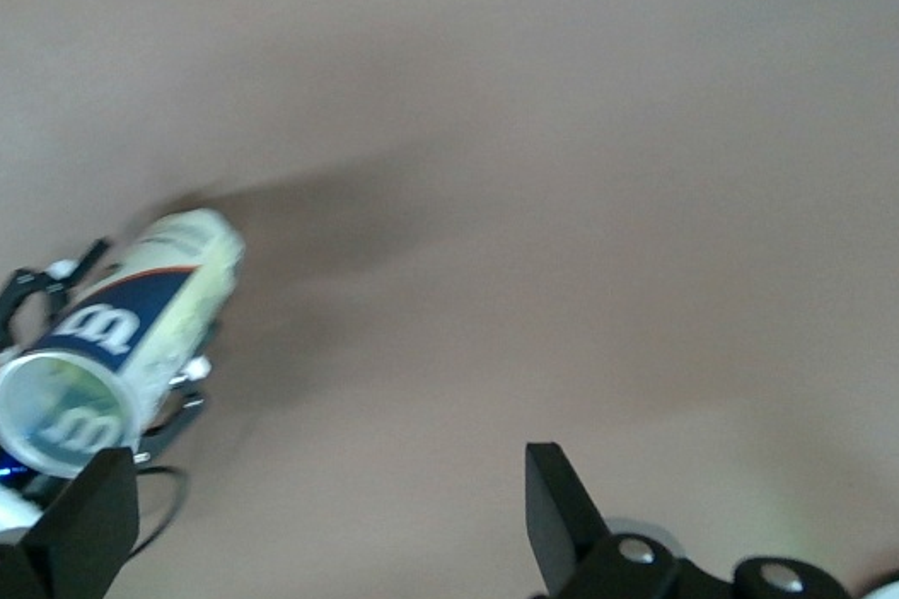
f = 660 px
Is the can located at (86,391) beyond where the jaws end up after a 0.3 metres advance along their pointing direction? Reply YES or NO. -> NO
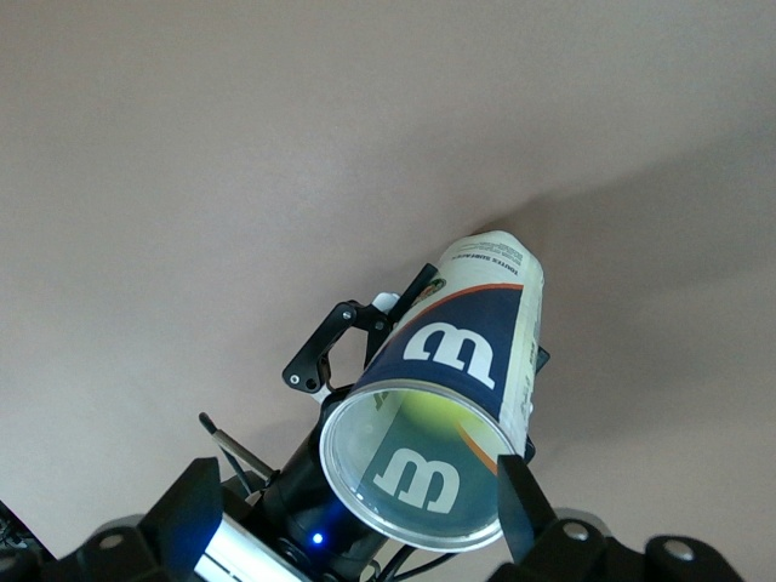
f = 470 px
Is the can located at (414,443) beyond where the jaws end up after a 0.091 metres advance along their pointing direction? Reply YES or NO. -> NO
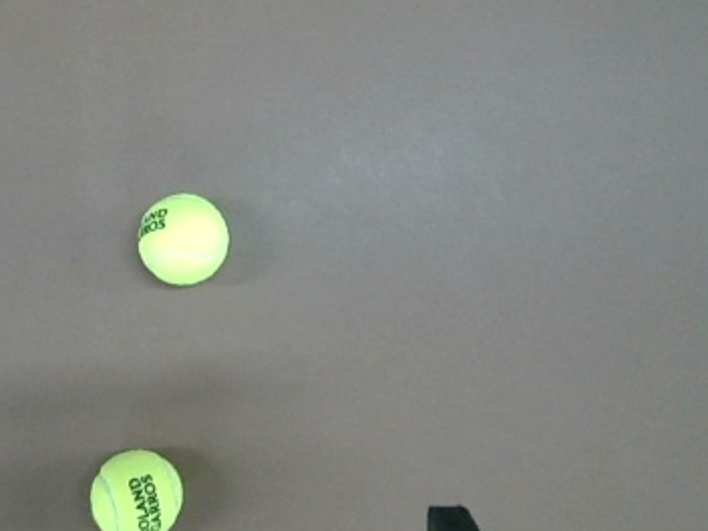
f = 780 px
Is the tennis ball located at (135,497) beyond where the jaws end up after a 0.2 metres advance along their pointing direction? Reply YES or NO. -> YES
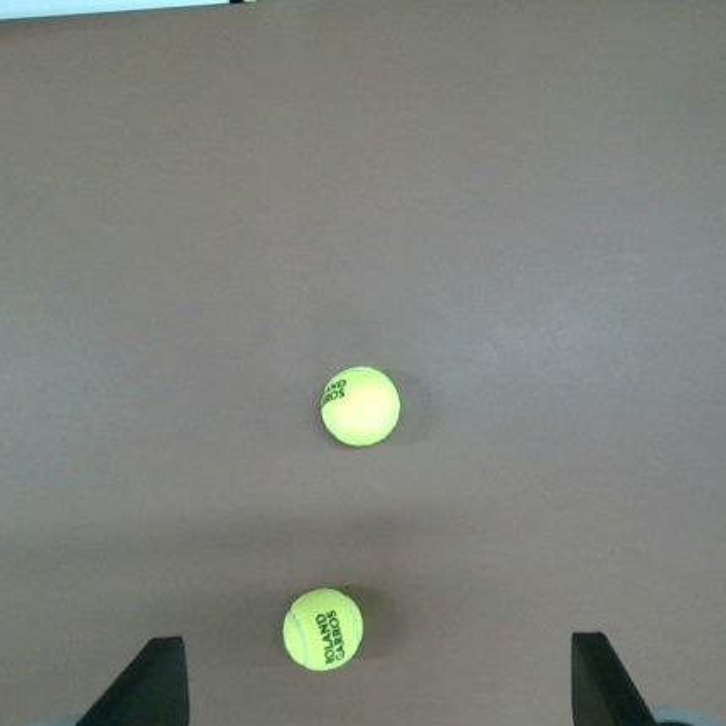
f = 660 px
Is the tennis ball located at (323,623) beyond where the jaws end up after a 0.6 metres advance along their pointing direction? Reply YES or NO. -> NO
